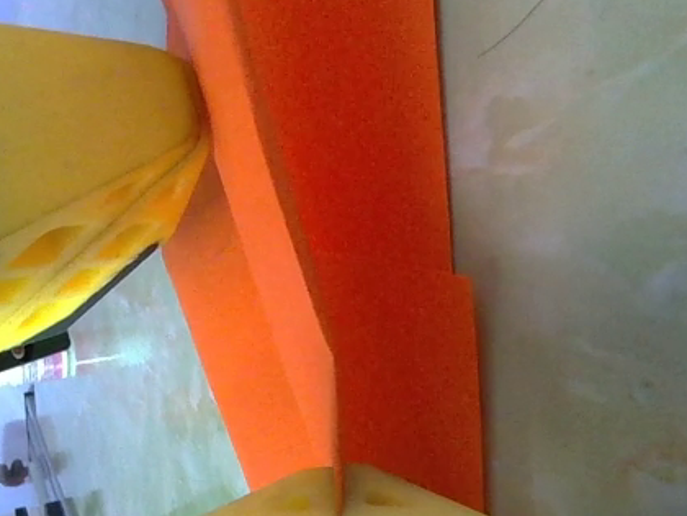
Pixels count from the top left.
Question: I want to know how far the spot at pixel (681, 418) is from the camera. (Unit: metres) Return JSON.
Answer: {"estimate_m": 0.060}

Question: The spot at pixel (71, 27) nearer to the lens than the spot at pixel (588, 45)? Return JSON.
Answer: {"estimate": false}

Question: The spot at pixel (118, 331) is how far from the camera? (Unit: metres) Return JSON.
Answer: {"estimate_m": 0.264}

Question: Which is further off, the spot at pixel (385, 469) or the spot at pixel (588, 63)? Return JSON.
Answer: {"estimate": "spot at pixel (385, 469)"}

